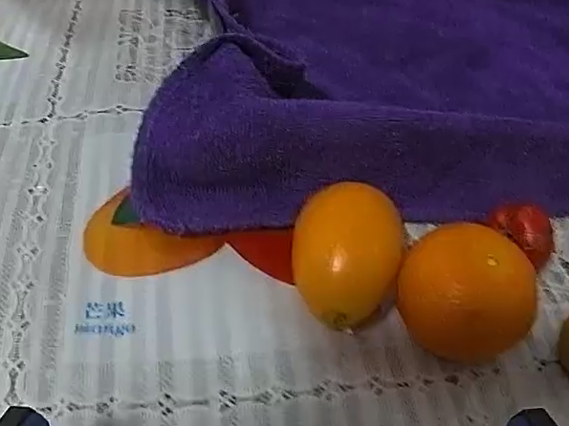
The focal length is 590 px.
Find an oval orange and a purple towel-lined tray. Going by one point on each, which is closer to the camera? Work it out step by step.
Oval orange: at (347, 253), depth ≈ 15.3 cm
Purple towel-lined tray: at (443, 86), depth ≈ 25.4 cm
Comparison: 15.3 < 25.4
Closer: oval orange
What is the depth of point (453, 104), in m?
0.243
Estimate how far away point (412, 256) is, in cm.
15.7
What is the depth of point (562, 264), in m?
0.197
